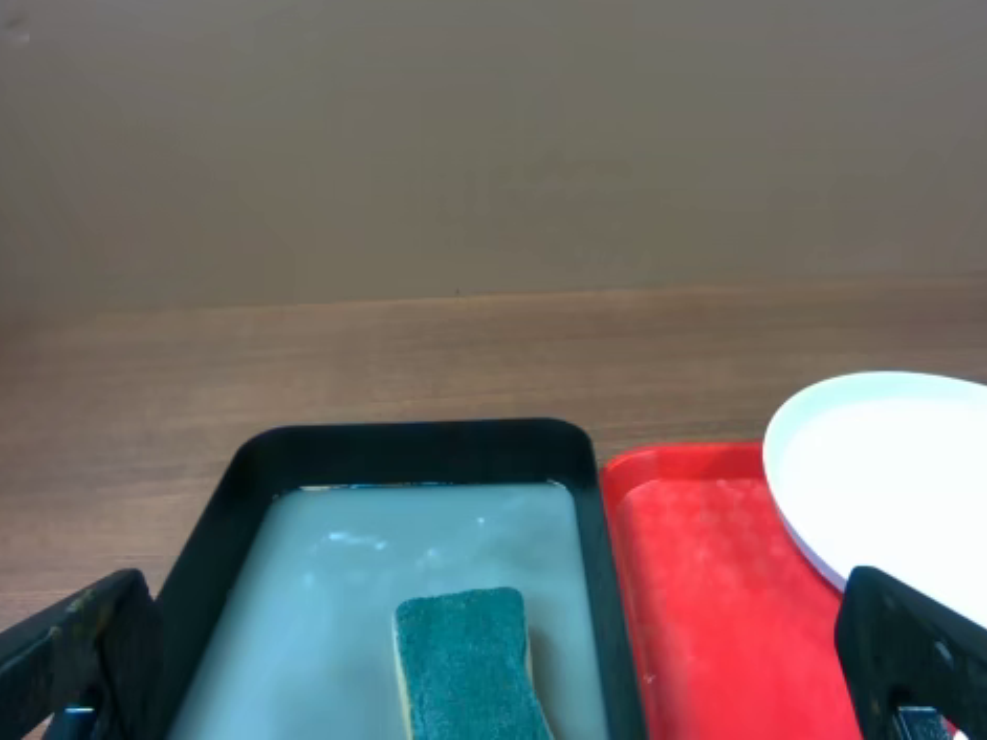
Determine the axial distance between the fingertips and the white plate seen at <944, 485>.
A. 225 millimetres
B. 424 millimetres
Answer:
A.
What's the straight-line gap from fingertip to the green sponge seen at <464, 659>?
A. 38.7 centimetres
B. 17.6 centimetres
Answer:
B.
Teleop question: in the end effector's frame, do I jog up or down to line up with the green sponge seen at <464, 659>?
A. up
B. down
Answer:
B.
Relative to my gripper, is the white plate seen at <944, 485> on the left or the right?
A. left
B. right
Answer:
B.
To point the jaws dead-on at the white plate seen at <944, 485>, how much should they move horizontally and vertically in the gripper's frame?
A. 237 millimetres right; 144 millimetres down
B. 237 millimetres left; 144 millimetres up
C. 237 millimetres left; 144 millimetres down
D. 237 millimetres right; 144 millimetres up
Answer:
A.
